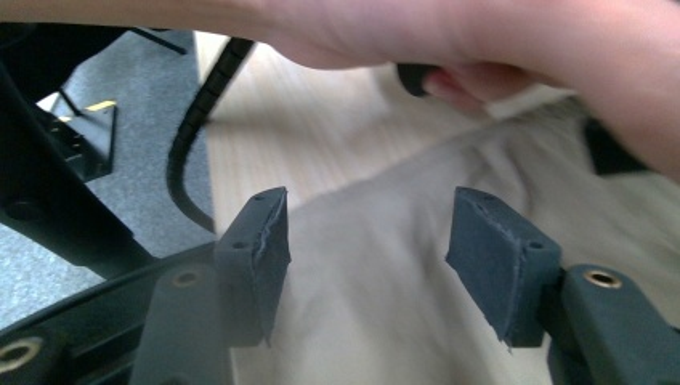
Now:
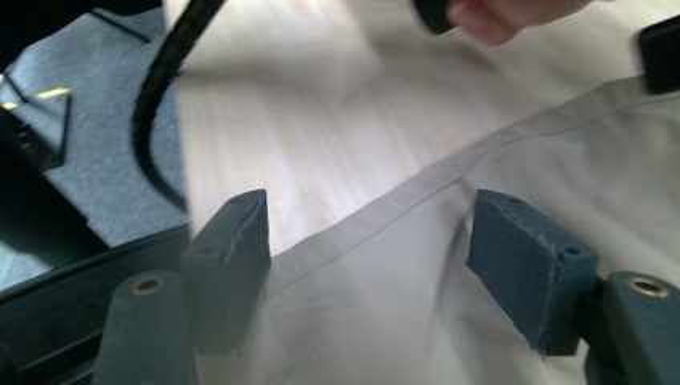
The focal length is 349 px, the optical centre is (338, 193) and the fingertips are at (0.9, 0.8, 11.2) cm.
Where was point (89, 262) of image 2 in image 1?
[135, 274]
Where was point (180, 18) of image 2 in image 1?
[211, 71]
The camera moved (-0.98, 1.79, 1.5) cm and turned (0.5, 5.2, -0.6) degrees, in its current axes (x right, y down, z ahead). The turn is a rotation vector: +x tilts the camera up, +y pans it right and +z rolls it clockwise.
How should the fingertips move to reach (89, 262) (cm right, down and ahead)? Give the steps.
Same point in image 1: (135, 274)
Lens distortion: small
With the camera's turn undone = (135, 274) rotated by (-0.5, -5.2, 0.6) degrees = (89, 280)
Shift in y = 280 - 262 = 18 px
Pixels from centre = 280 - 193 = 87 px
Depth = (focal length × move down - pixels from centre × move ahead) / shift = (349 × 1.79 - 87 × 1.5) / 18 = (624.71 - 130.5) / 18 = 494.21 / 18 = 27.5 cm
Right of the camera ≈ -19.9 cm
Down from the camera ≈ 5.5 cm
From the fingertips = (right, down, depth) - fingertips = (-19.9, 5.5, 27.5) - (0.9, 0.8, 11.2) = (-20.8, 4.7, 16.3) cm
Between the fingers? no
